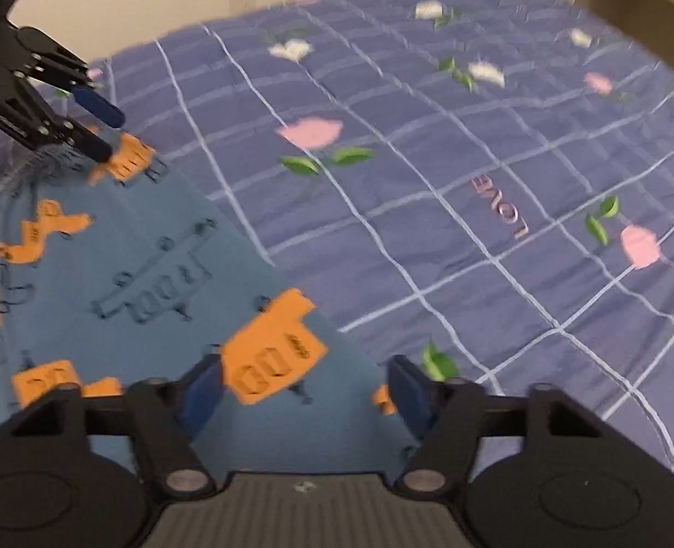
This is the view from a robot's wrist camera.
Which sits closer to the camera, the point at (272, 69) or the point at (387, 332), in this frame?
the point at (387, 332)
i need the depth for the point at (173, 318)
Roughly 21.7 cm.
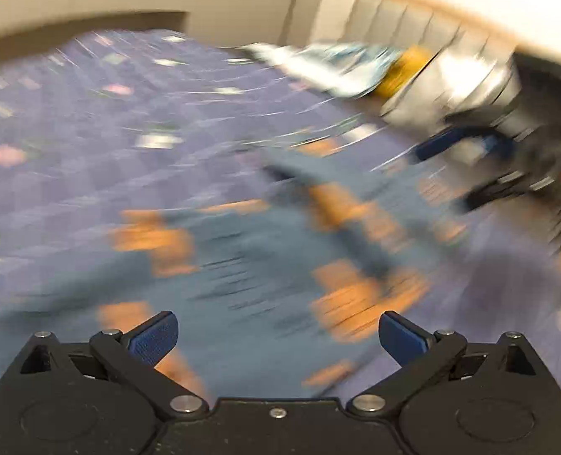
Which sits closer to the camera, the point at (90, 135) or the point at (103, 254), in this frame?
the point at (103, 254)
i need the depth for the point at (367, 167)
Roughly 45.5 cm.
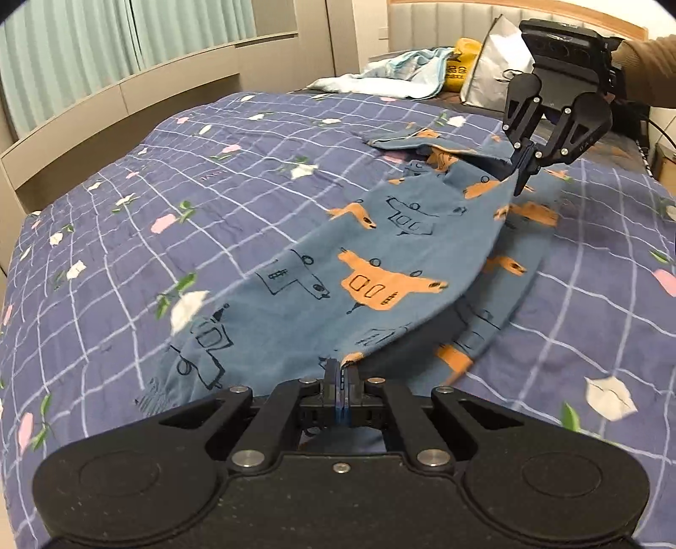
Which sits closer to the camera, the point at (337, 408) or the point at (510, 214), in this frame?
the point at (337, 408)
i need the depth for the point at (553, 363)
Roughly 19.3 cm.
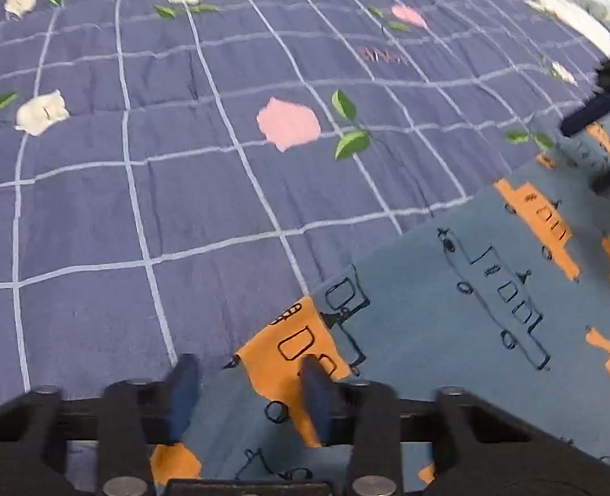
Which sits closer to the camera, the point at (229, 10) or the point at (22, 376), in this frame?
the point at (22, 376)
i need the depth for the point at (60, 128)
Roughly 23.5 cm.
